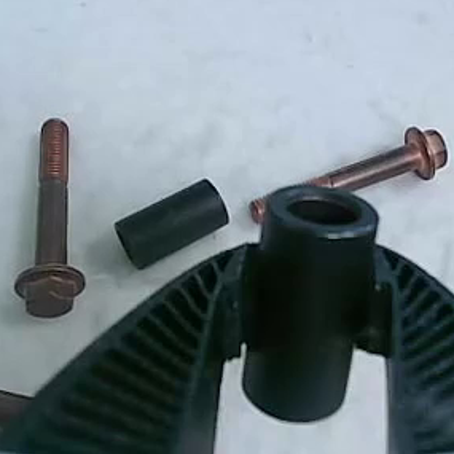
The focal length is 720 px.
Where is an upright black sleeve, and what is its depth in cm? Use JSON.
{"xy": [314, 301], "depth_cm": 12.5}
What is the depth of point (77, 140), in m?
0.282
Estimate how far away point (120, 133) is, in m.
0.286
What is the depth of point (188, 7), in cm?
33.5
